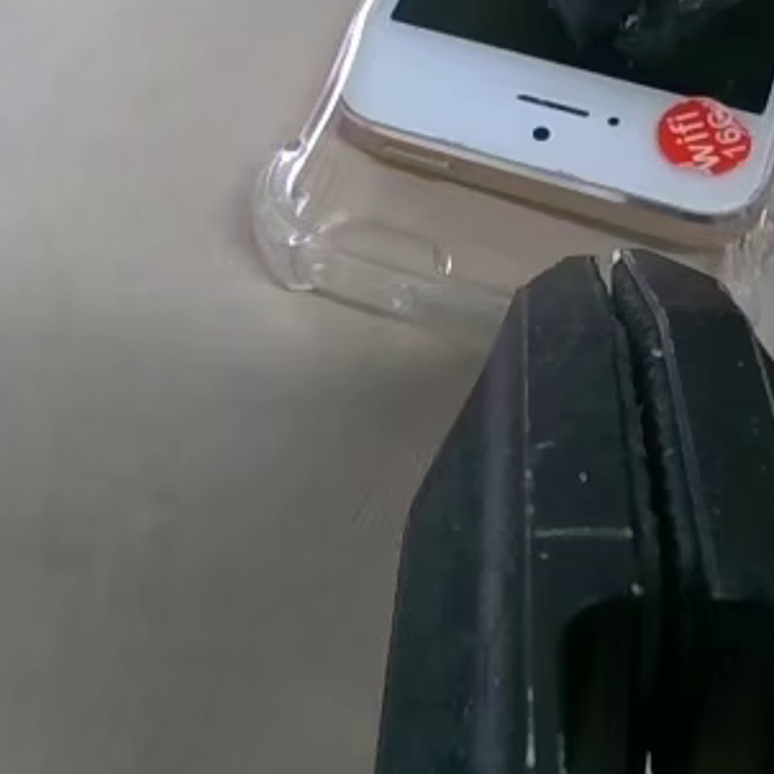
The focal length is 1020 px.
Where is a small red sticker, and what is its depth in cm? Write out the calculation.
Position in the image: (700, 134)
Edge pixels: (658, 126), (749, 145)
Size in the image = sqrt((749 - 658)^2 + (145 - 126)^2) = 93 px
Actual size ≈ 1.0 cm
Depth = focal length * actual size / size in the image = 1020 * 1.0 / 93 = 11.0 cm
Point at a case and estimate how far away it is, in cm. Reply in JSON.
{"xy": [352, 229], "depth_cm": 11.3}
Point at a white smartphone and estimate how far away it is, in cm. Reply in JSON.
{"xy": [472, 88], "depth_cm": 11.8}
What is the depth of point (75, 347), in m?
0.102
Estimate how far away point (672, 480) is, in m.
0.062
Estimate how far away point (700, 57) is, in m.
0.120
